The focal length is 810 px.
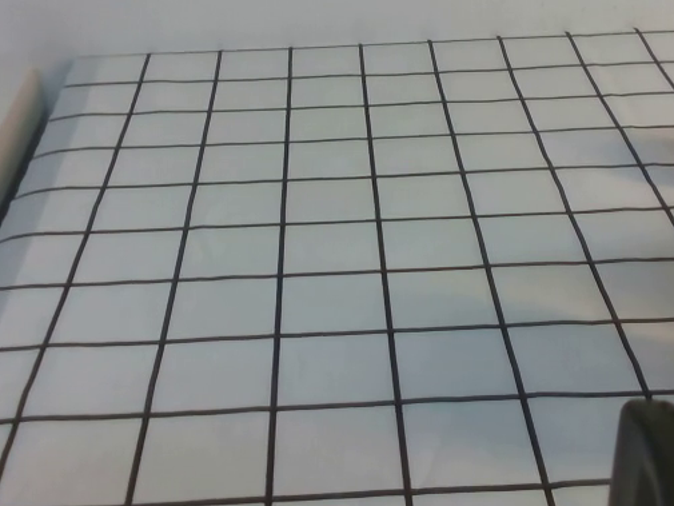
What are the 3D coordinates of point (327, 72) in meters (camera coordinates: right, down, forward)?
(-0.006, -0.118, 0.534)

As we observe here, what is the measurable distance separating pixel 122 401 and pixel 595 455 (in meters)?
0.178

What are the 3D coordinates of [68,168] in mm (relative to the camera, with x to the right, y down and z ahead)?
(-146, -46, 452)

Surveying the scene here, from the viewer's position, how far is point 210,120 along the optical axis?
489 millimetres

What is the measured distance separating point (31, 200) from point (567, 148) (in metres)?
0.290

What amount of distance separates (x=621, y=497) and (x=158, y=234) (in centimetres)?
31.9

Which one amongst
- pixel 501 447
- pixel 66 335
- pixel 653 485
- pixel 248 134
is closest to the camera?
pixel 653 485

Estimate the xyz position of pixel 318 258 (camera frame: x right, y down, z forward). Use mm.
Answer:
(-9, 3, 382)

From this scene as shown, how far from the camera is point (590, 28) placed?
57.1cm

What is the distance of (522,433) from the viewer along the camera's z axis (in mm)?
298

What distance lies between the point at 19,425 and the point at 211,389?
0.233ft

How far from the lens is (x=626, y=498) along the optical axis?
0.354 ft

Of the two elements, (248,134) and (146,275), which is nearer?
(146,275)

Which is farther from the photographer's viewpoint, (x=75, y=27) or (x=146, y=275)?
(x=75, y=27)

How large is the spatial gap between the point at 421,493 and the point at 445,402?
0.137ft

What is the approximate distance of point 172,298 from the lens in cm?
36.4

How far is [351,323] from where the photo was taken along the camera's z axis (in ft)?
1.136

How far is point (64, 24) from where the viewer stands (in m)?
0.549

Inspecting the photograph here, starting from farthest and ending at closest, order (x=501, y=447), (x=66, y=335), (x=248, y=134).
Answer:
1. (x=248, y=134)
2. (x=66, y=335)
3. (x=501, y=447)

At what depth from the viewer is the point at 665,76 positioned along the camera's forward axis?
0.516 metres

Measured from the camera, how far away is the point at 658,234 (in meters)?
0.390

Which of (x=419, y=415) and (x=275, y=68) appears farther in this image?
(x=275, y=68)

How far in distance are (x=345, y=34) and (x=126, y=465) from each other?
1.186ft
